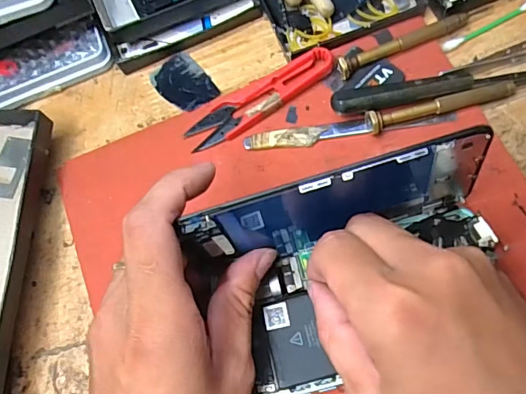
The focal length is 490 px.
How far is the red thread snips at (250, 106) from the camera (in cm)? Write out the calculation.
Endpoints: (192, 150), (334, 59)
Actual span ≈ 10.4 cm
Span in pixels = √((334 - 192)² + (150 - 59)²) = 169 px
Depth = focal length × actual span / span in pixels = 490 × 10.4 / 169 = 30.2 cm
